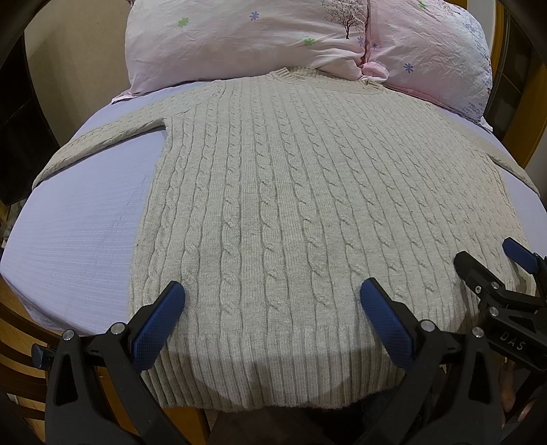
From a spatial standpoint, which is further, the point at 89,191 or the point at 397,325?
the point at 89,191

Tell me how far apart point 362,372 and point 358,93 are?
15.22 inches

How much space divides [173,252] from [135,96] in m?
0.457

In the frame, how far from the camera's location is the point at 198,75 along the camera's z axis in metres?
0.333

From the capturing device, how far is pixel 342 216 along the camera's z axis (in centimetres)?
14.2

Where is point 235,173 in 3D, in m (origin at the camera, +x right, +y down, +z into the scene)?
(-0.029, -0.044, 0.169)

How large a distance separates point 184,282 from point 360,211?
0.128 metres

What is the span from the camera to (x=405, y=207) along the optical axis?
0.477ft

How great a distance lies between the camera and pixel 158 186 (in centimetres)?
16.3

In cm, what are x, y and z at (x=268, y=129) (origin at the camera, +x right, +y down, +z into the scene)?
(-0.2, -10.3, 21.0)

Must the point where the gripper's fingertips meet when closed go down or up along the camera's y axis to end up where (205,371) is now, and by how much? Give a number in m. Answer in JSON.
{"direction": "down", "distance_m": 0.042}

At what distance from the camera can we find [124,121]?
0.257 meters

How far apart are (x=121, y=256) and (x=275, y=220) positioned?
0.122m

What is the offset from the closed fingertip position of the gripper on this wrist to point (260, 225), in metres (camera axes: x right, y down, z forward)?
(-0.007, -0.036, 0.009)

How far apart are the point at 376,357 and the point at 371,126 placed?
246 millimetres

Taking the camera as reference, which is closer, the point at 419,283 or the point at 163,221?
the point at 419,283

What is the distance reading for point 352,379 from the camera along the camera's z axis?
0.085 meters

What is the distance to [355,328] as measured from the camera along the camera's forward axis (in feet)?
0.327

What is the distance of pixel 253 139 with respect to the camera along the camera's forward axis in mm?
199

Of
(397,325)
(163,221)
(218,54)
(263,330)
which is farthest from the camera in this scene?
(218,54)

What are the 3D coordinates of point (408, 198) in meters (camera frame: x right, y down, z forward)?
(0.116, -0.024, 0.152)

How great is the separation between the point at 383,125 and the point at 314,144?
0.401ft

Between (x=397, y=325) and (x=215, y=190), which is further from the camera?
(x=215, y=190)

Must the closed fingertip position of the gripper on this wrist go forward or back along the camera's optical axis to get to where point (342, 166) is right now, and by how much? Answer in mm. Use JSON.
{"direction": "forward", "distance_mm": 43}

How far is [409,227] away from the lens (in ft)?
0.440

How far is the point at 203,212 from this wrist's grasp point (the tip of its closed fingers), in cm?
6.7

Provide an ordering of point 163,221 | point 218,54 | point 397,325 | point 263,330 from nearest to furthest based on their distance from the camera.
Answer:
1. point 397,325
2. point 263,330
3. point 163,221
4. point 218,54
